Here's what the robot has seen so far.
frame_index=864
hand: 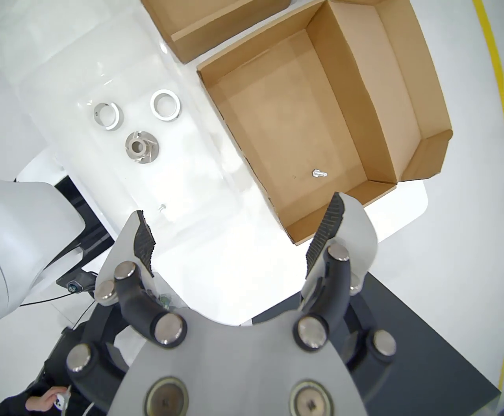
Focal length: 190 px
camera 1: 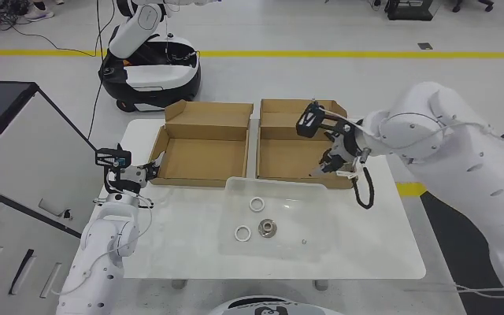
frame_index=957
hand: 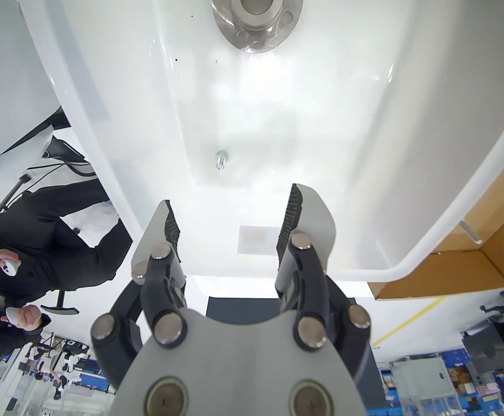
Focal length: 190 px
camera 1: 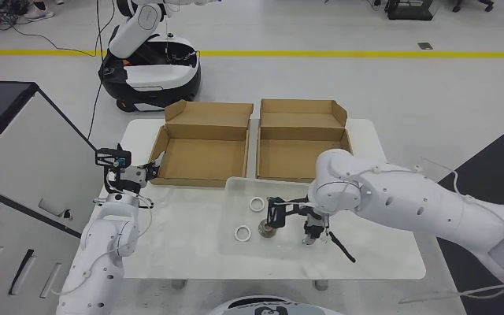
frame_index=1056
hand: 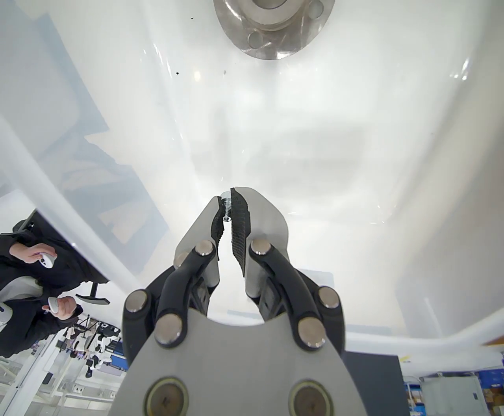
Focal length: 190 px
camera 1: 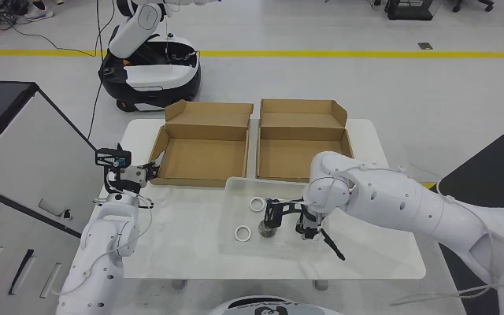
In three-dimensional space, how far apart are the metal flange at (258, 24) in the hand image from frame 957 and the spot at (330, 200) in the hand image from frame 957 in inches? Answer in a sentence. The 3D distance between the metal flange at (258, 24) in the hand image from frame 957 and the spot at (330, 200) in the hand image from frame 957 comes to 7.0 in.
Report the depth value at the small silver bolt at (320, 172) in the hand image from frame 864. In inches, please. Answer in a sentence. Along the camera's viewing axis, the small silver bolt at (320, 172) in the hand image from frame 864 is 14.0 in out.
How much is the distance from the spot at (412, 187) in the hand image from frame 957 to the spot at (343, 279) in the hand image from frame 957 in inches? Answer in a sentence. The estimated distance from the spot at (343, 279) in the hand image from frame 957 to the spot at (412, 187) in the hand image from frame 957 is 3.3 in.
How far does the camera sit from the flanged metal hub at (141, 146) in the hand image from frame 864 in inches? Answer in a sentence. The flanged metal hub at (141, 146) in the hand image from frame 864 sits 12.7 in from the camera.
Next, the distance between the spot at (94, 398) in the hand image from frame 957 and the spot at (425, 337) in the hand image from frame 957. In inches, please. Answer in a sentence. The direct distance between the spot at (94, 398) in the hand image from frame 957 and the spot at (425, 337) in the hand image from frame 957 works out to 283.6 in.
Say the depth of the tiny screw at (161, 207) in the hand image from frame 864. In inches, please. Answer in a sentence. The tiny screw at (161, 207) in the hand image from frame 864 lies at roughly 14.5 in from the camera.
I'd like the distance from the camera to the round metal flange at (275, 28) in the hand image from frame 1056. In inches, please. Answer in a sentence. Measured from the camera, the round metal flange at (275, 28) in the hand image from frame 1056 is 3.0 in away.
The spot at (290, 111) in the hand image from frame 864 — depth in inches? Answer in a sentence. The spot at (290, 111) in the hand image from frame 864 sits 13.2 in from the camera.
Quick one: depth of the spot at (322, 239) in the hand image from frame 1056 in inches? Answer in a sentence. In camera coordinates, the spot at (322, 239) in the hand image from frame 1056 has a depth of 7.7 in.
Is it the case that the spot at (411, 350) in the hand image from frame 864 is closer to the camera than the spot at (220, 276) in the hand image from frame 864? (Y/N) N.
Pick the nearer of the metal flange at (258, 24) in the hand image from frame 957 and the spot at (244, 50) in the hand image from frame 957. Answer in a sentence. The metal flange at (258, 24) in the hand image from frame 957 and the spot at (244, 50) in the hand image from frame 957 differ in depth, and the closer of them is the metal flange at (258, 24) in the hand image from frame 957.
